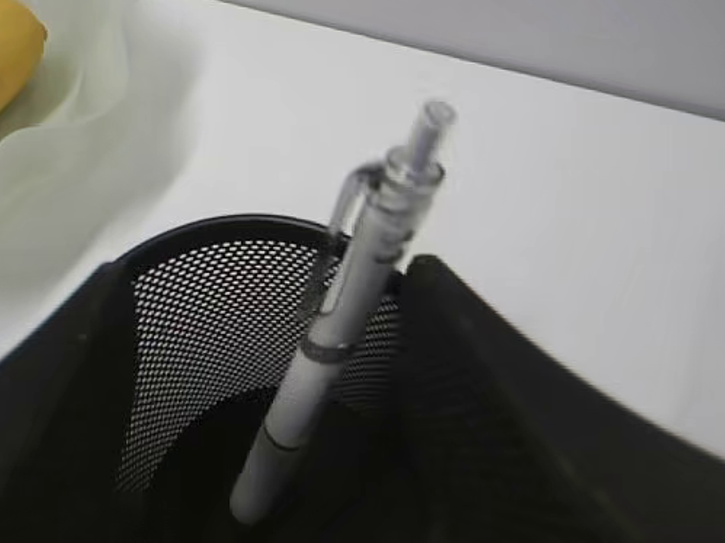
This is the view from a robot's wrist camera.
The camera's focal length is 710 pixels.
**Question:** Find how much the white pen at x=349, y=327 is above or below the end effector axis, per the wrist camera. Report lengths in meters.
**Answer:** down: 0.006 m

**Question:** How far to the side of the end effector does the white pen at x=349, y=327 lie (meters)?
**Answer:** right: 0.015 m

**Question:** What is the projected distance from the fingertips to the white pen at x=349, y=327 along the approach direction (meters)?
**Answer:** 0.005 m

